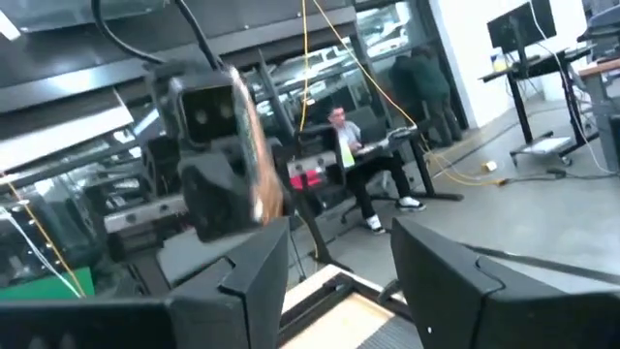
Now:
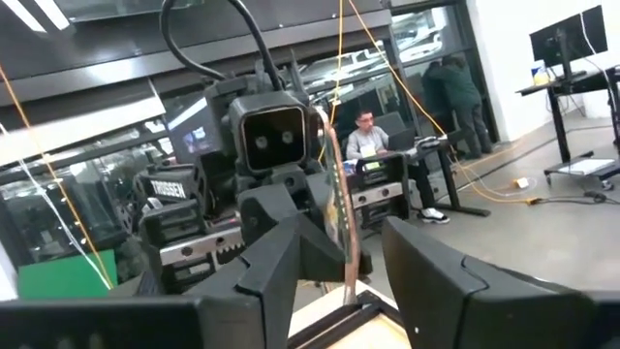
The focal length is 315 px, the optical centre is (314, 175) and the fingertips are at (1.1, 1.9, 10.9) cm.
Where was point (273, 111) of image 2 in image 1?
[210, 88]
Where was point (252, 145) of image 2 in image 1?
[193, 121]
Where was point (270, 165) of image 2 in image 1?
[211, 138]
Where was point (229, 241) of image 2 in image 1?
[172, 208]
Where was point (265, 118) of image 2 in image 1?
[204, 95]
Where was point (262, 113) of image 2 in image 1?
[199, 90]
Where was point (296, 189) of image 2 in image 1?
[235, 158]
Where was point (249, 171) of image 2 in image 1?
[191, 145]
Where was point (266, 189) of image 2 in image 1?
[205, 157]
